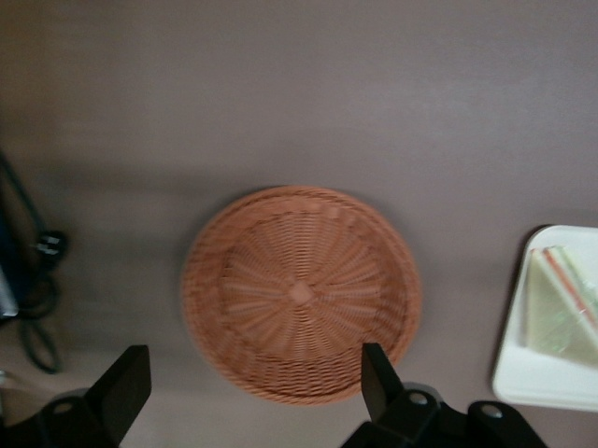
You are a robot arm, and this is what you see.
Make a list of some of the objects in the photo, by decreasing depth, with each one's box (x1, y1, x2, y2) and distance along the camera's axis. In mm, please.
1. white plastic tray: [492, 226, 598, 412]; 512 mm
2. round wicker basket: [182, 186, 421, 405]; 488 mm
3. wrapped sandwich: [526, 246, 598, 365]; 480 mm
4. black power cable: [0, 150, 67, 373]; 478 mm

